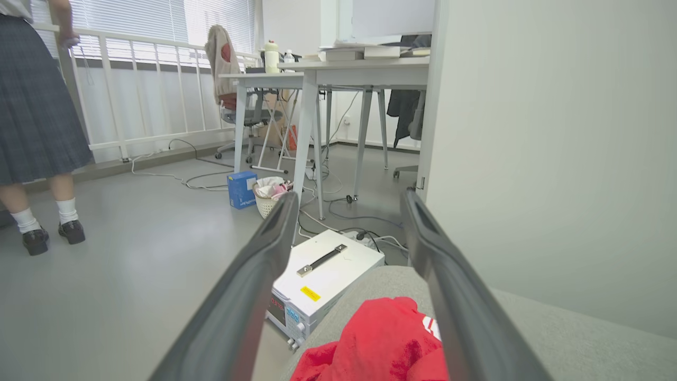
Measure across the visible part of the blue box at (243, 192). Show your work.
Actual span ≈ 21.1 cm
Edge pixels: (241, 172), (245, 206)
Apparent span = √((245 - 241)² + (206 - 172)²) = 34 px
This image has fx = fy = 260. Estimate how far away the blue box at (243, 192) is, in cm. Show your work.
Depth = focal length · actual span / apparent span = 260 · 21.1 / 34 = 161.4 cm
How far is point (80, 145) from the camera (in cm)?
108.2
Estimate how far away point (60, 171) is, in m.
1.015
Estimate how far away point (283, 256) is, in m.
0.085
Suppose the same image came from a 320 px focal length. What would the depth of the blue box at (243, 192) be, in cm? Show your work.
Depth = focal length · actual span / apparent span = 320 · 21.1 / 34 = 198.6 cm
